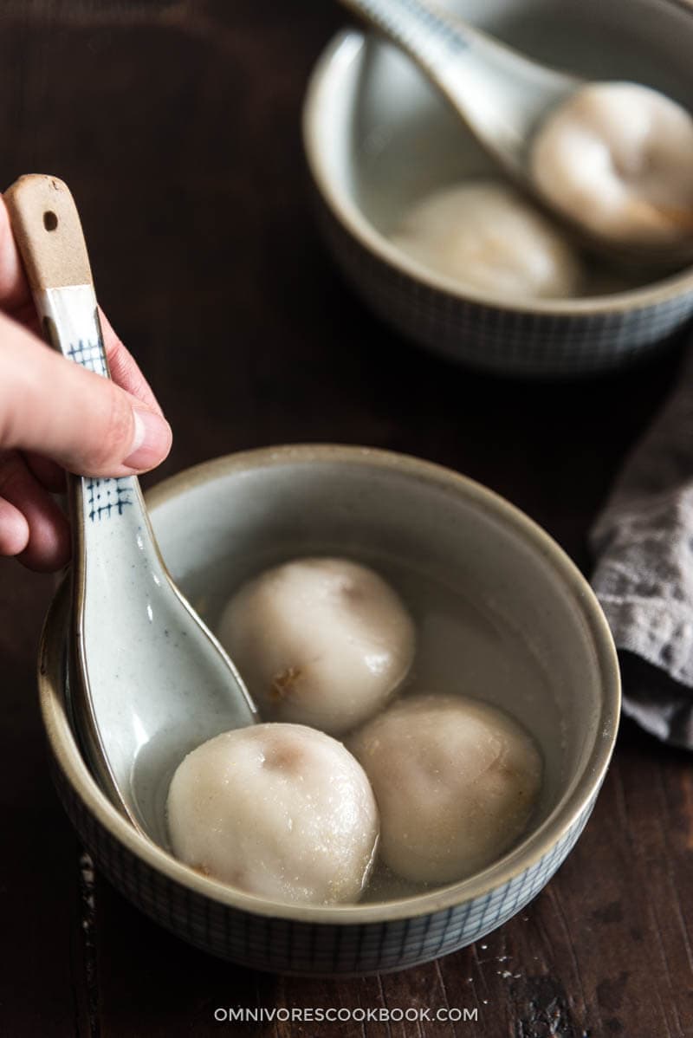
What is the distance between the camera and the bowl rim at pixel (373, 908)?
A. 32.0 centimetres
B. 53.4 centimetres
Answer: A. 32.0 centimetres
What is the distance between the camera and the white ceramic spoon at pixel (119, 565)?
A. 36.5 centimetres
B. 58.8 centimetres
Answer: A. 36.5 centimetres
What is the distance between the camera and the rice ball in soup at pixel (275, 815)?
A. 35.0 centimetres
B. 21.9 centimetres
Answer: A. 35.0 centimetres
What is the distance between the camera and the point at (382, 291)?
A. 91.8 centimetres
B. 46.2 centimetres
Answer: B. 46.2 centimetres
